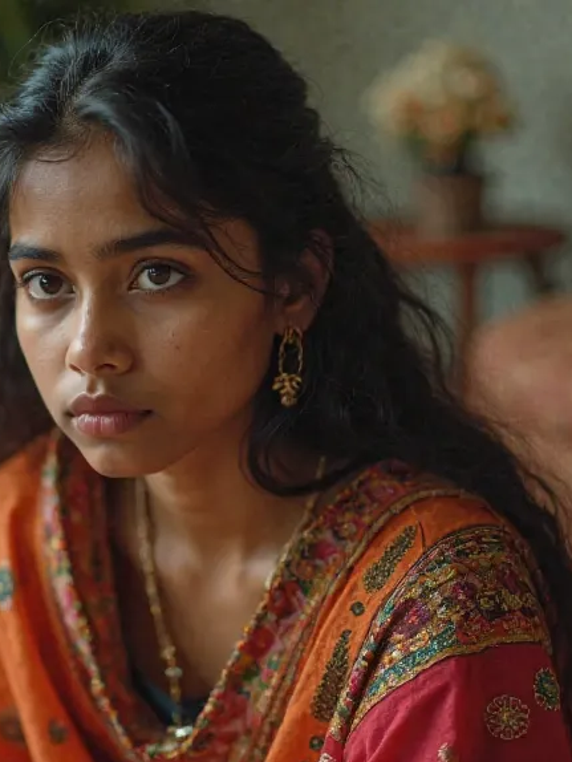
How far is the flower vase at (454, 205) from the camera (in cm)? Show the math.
Opposite edges: (417, 205), (482, 205)
Actual size: about 11.9 cm
Apparent size = 482 - 417 = 65 px
Focal length: about 1720 px
Distance = focal length * actual size / apparent size = 1720 * 11.9 / 65 = 314.9 cm
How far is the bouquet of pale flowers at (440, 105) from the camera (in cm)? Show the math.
Opposite edges: (388, 138), (492, 63)
Actual size: about 23.5 cm
Apparent size = sqrt((492 - 388)^2 + (138 - 63)^2) = 128 px
Distance = focal length * actual size / apparent size = 1720 * 23.5 / 128 = 315.8 cm
